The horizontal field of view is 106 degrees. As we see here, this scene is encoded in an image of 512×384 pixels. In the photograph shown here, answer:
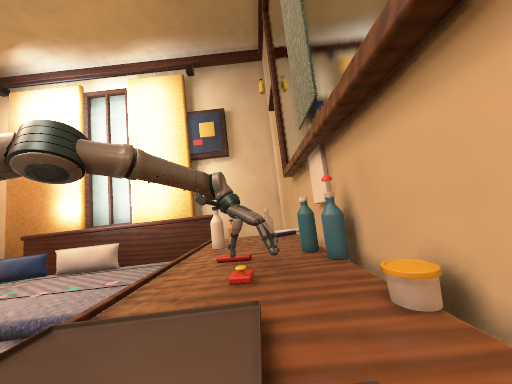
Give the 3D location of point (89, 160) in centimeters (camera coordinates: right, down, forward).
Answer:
(-30.2, -5.7, 35.1)

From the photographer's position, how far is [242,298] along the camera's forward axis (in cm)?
37.6

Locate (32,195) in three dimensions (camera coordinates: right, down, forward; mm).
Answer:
(-2521, 39, 2179)

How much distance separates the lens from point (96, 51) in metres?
2.19

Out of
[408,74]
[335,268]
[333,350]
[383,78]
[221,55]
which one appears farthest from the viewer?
[221,55]

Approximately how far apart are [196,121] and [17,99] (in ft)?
7.07

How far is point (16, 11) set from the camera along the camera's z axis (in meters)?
1.73

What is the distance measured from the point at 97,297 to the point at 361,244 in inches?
41.86

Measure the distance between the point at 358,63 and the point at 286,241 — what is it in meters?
0.81

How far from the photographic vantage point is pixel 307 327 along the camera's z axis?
0.26m

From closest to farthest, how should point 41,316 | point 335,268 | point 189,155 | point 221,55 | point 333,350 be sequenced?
point 333,350
point 335,268
point 41,316
point 189,155
point 221,55

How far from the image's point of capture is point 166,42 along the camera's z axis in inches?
85.93

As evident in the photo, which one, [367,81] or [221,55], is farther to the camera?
[221,55]

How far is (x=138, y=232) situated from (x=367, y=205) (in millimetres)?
2129

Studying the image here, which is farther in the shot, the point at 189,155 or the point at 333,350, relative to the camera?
the point at 189,155

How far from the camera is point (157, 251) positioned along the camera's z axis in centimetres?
194.9

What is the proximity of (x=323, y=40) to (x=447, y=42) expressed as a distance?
1.219 feet

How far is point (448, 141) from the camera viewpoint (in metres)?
0.27

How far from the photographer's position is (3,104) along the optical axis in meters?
2.44

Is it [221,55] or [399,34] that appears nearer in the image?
[399,34]

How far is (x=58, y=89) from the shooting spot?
2317 mm

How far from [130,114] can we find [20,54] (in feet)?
4.19

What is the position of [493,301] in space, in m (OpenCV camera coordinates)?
(0.295, 0.136, 0.240)
